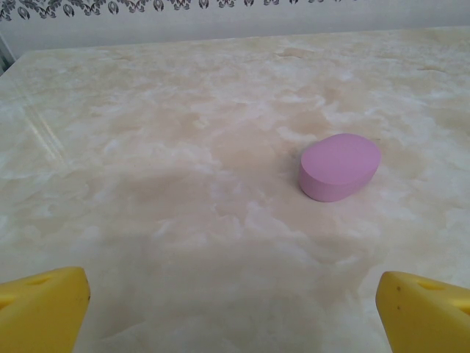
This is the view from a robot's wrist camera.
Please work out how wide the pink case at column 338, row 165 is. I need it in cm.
6.0 cm.
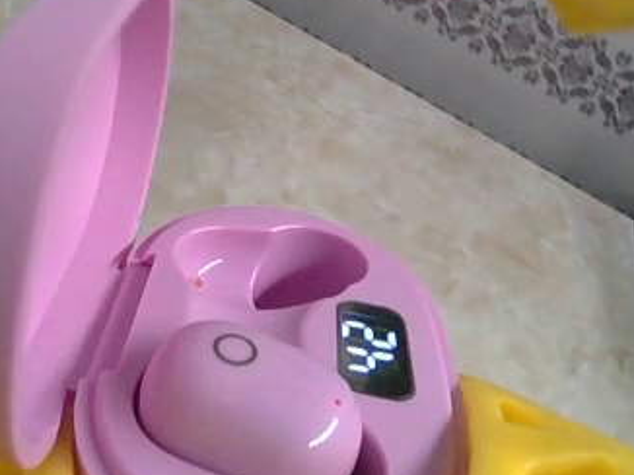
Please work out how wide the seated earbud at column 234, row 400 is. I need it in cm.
1.4 cm.
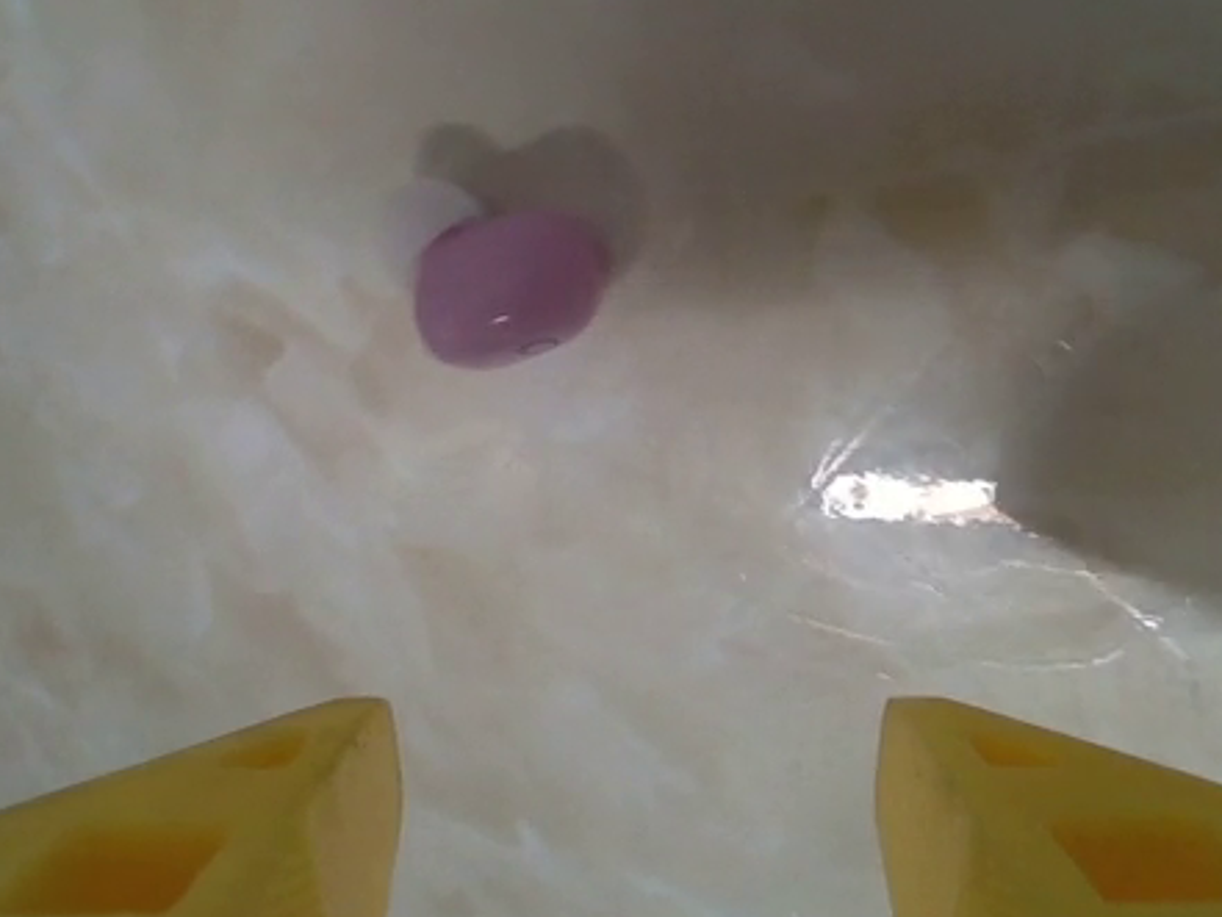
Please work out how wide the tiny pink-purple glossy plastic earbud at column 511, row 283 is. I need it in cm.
2.0 cm.
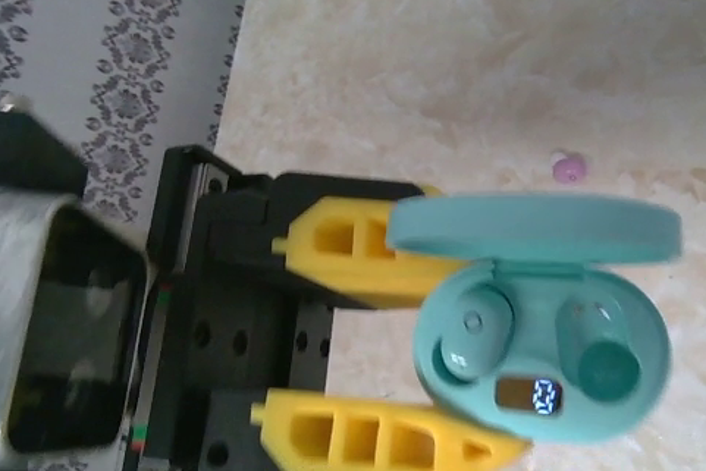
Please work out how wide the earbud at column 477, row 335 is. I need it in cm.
1.5 cm.
